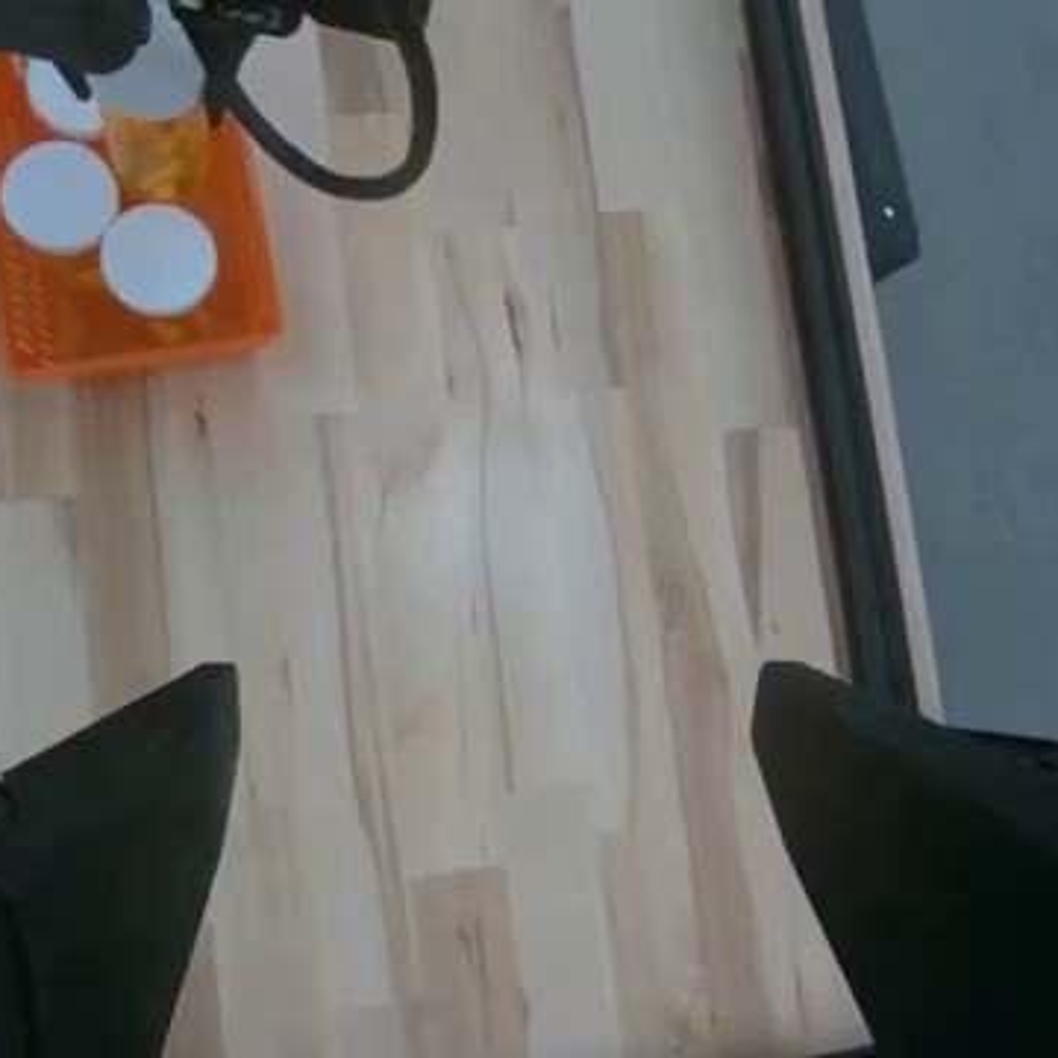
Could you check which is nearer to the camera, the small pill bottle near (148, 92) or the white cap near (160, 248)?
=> The small pill bottle
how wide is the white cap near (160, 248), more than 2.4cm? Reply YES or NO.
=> YES
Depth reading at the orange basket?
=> 43.3cm
